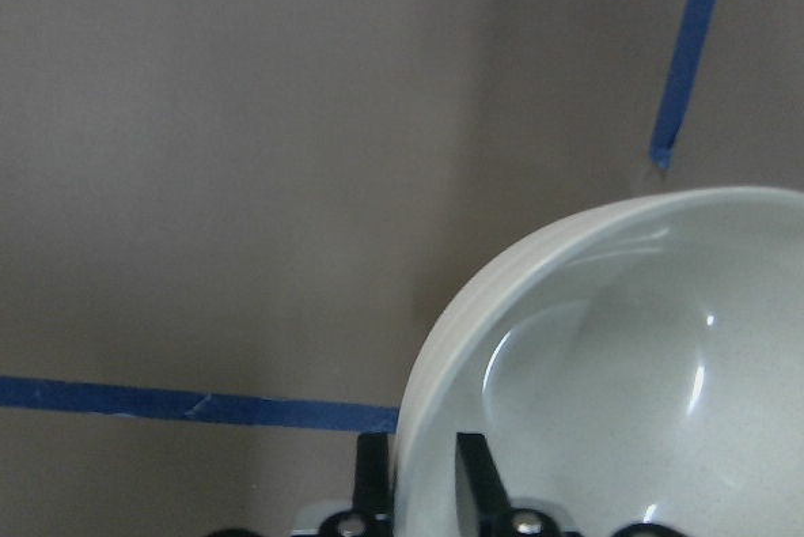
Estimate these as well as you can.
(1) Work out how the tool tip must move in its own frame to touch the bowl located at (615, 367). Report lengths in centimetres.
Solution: 6.4 cm to the right, 1.4 cm up, 4.2 cm forward.
